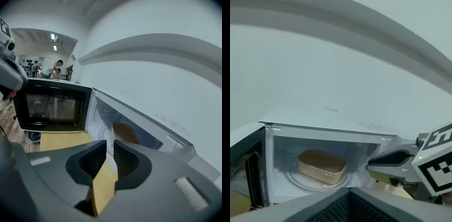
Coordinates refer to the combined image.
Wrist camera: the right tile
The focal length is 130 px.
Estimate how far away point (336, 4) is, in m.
0.486
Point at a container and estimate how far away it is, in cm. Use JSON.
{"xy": [321, 165], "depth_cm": 41.6}
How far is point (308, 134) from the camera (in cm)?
29.1
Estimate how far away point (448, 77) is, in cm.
93.4
